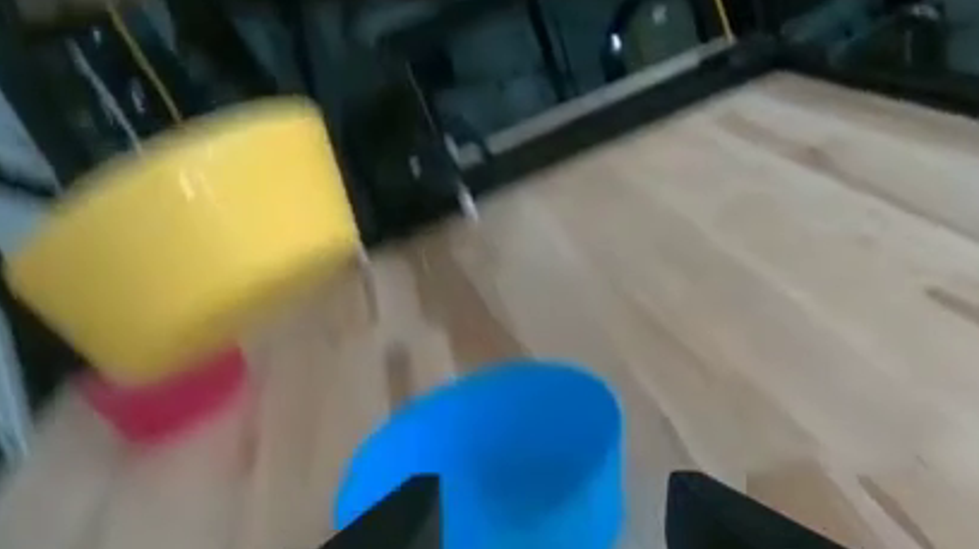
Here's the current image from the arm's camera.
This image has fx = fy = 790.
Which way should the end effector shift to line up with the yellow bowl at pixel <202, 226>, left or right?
left
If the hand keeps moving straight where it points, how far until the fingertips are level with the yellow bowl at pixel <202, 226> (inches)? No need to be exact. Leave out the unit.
5
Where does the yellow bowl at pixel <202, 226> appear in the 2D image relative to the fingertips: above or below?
above
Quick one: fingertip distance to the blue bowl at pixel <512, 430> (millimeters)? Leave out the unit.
253
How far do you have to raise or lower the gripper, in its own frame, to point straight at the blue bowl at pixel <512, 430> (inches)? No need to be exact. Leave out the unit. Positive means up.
-4
